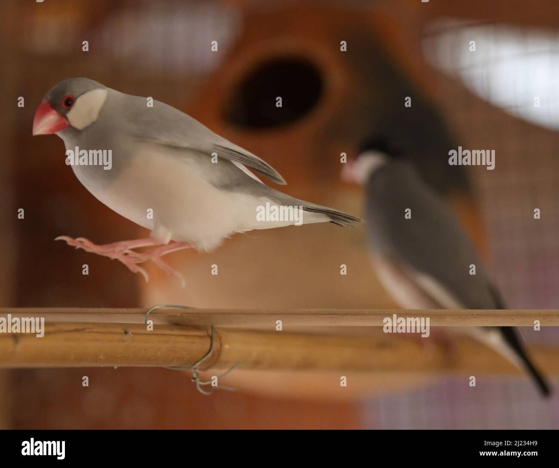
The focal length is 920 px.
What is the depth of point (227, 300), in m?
0.378
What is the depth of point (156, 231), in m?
0.354
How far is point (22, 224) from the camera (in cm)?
40.8
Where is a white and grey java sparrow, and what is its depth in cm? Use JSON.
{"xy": [165, 173], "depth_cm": 34.8}
